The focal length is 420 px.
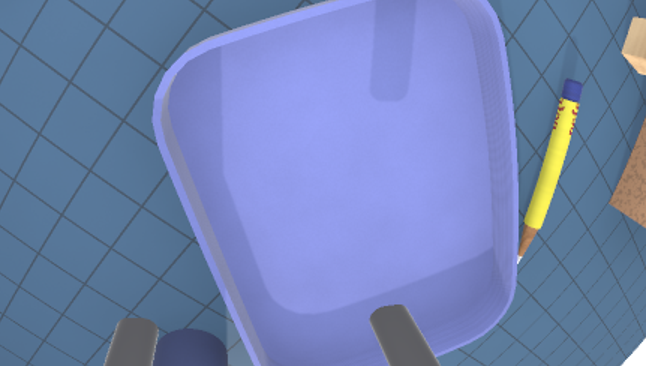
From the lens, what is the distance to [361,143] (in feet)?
0.477

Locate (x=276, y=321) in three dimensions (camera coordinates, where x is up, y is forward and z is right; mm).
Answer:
(-57, 168, -18)

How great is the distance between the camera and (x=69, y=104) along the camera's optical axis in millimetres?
120

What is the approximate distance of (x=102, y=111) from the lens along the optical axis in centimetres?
12.4

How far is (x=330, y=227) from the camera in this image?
15.6 cm

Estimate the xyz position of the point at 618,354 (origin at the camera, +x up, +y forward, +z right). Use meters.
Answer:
(-0.136, 0.268, 0.242)

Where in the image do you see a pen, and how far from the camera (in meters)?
(552, 162), 0.164 meters

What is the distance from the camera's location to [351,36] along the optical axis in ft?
0.428

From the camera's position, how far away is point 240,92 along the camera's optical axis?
130 mm

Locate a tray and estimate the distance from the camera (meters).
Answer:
(349, 176), 0.149 meters

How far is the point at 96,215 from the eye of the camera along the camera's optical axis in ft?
0.451

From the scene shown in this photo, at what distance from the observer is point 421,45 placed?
13.7 centimetres
